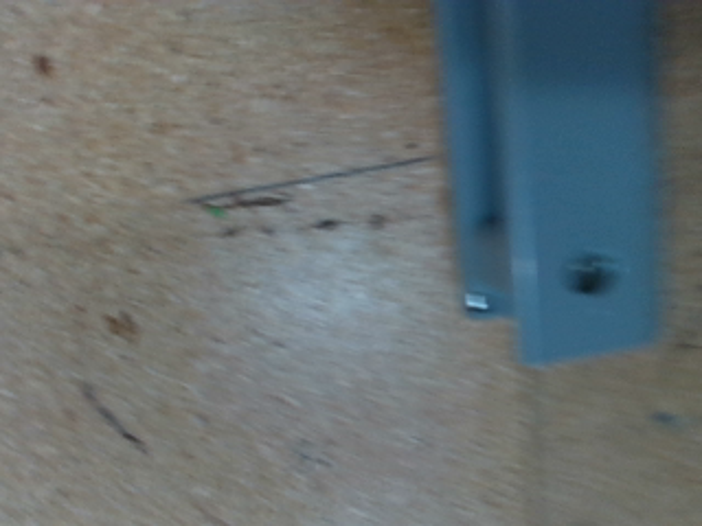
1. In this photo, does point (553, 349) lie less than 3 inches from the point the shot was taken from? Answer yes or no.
no
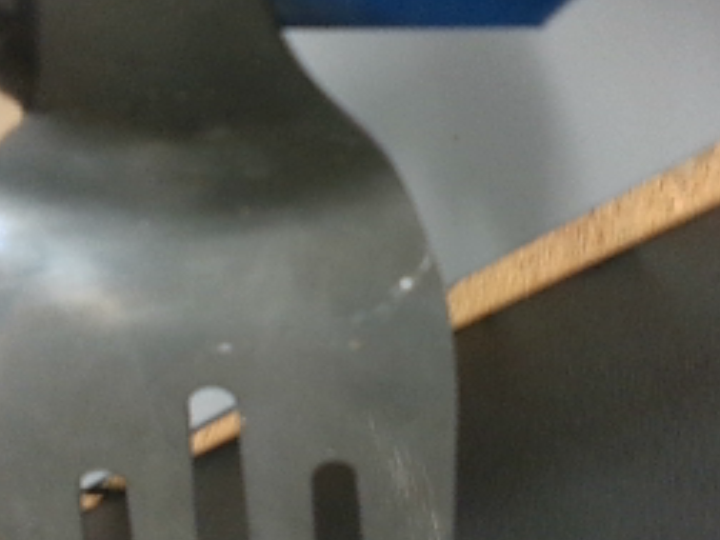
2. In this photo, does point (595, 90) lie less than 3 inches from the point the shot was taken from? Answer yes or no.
no
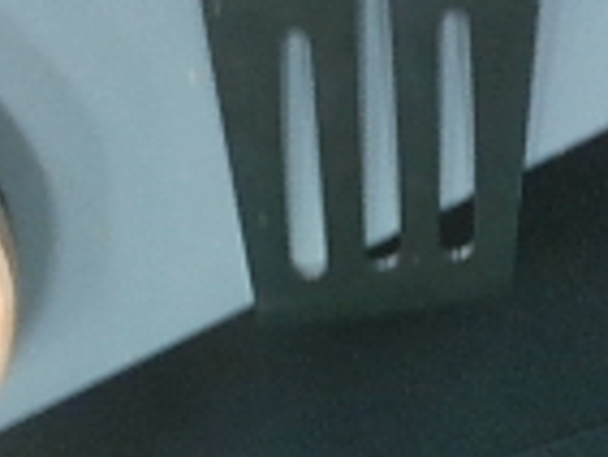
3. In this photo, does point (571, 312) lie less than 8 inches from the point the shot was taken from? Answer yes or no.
no
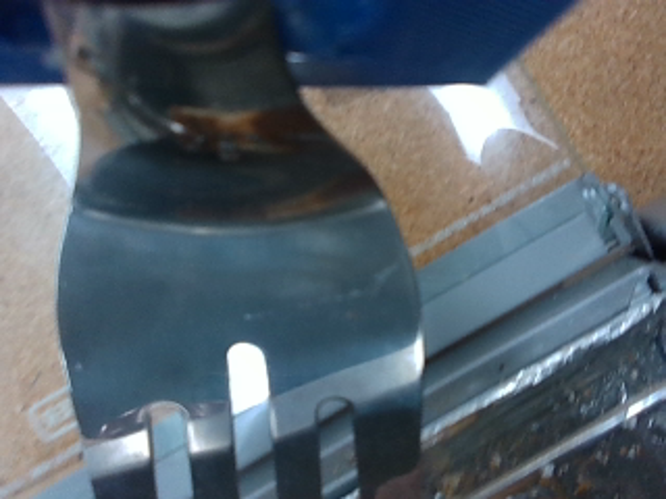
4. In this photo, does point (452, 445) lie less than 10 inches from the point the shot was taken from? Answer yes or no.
yes
